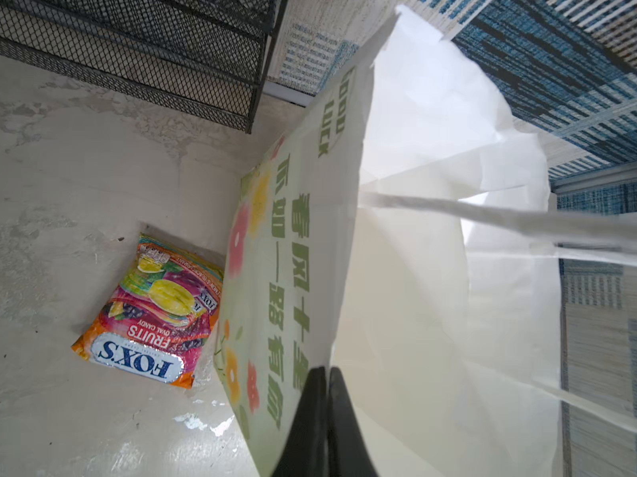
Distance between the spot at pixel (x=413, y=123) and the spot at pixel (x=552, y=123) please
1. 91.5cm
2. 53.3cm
2.
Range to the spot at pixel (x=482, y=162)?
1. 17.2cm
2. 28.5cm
1.
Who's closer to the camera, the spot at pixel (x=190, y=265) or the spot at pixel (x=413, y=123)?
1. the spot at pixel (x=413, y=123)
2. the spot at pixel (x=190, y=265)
1.
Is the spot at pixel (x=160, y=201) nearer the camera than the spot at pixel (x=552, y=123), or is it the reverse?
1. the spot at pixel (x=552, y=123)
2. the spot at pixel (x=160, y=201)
2.
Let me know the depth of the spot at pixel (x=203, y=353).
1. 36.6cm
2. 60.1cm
1.
